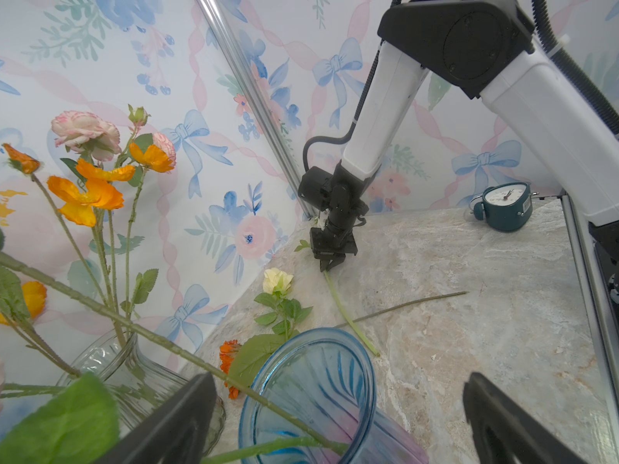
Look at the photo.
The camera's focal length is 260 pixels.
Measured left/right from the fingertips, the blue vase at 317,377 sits 1.8 centimetres to the left.
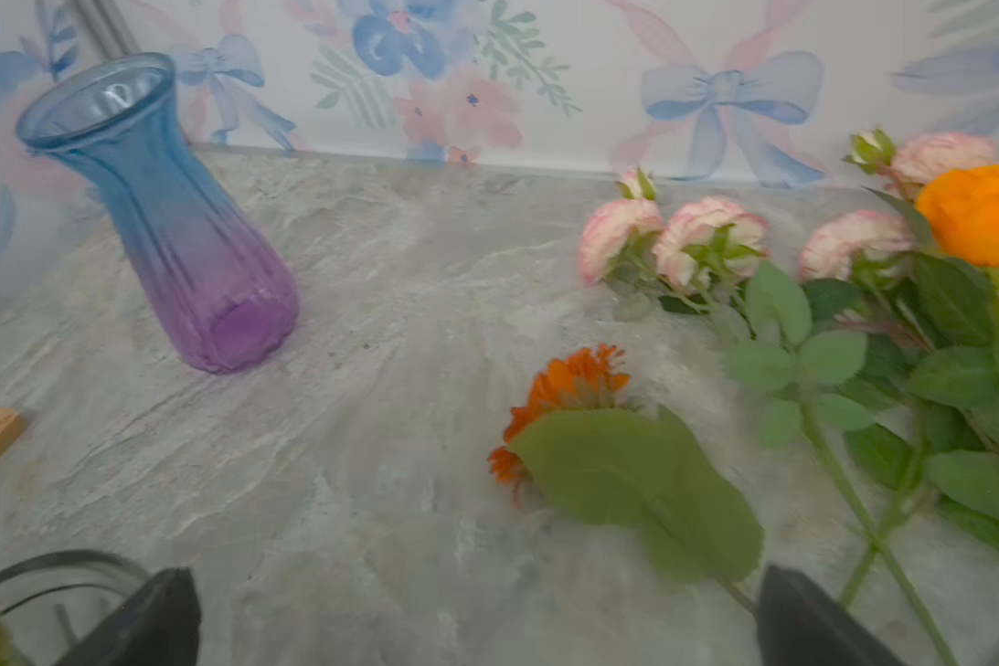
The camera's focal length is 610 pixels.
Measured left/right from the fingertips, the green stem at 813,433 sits 20.7 centimetres to the right.
